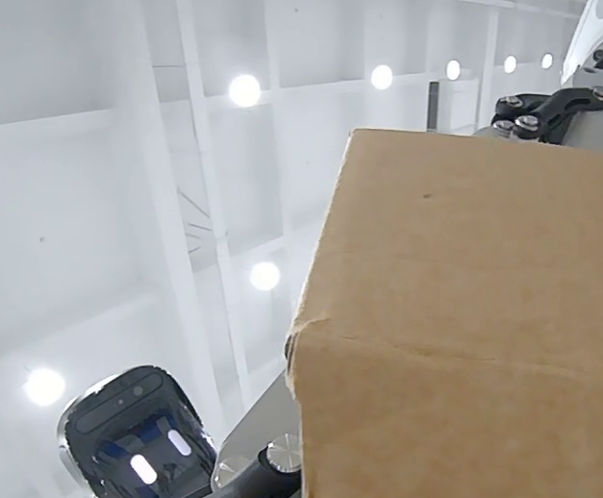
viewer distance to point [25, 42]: 11.8 ft
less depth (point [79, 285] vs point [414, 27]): Point [79, 285]
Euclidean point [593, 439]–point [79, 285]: 14.3 ft
